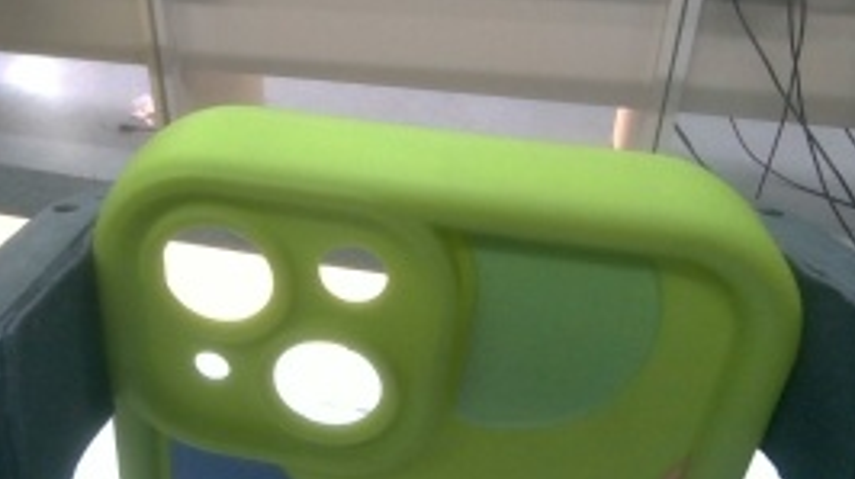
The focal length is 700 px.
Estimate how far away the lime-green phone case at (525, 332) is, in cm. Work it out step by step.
Physical size ≈ 7.7 cm
Edge pixels: (104, 332), (795, 332)
Size in the image = 795 - 104 = 691 px
Distance from the camera = focal length × physical size / size in the image = 700 × 7.7 / 691 = 7.8 cm
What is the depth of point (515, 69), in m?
1.552
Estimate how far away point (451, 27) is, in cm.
154.2
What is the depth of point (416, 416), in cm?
8.0
